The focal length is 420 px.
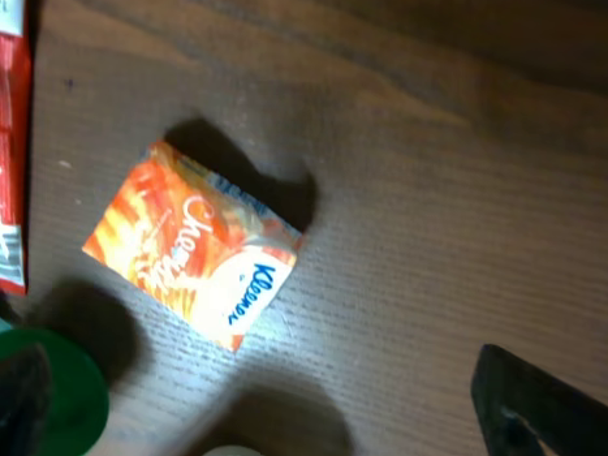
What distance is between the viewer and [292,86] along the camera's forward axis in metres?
0.17

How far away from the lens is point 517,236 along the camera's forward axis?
0.17m

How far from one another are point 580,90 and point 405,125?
59 millimetres

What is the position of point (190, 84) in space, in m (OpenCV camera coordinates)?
(-0.046, -0.058, 0.167)

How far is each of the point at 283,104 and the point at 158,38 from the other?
57mm

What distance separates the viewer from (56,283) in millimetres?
194

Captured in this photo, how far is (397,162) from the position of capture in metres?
0.17

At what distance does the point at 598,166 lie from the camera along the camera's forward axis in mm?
165

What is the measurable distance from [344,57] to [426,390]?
0.473ft

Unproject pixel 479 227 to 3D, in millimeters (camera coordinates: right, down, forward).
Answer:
(68, 0, 173)

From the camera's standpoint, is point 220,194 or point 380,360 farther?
point 380,360

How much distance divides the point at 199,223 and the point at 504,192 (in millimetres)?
115

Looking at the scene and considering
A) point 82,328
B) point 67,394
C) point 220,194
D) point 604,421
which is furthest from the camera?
point 82,328

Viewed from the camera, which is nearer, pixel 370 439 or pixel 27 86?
pixel 27 86

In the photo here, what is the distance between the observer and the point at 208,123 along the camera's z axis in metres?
0.17

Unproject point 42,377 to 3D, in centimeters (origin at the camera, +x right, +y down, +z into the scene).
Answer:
(-5.8, 3.3, 8.8)

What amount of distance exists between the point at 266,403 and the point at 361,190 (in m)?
0.11

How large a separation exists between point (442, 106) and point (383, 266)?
0.216 feet

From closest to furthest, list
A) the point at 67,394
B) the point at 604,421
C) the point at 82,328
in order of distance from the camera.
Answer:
the point at 604,421, the point at 67,394, the point at 82,328

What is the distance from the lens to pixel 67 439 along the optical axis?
0.16 meters

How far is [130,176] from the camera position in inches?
5.87

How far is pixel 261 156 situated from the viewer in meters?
0.17

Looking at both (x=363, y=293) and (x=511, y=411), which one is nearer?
(x=511, y=411)
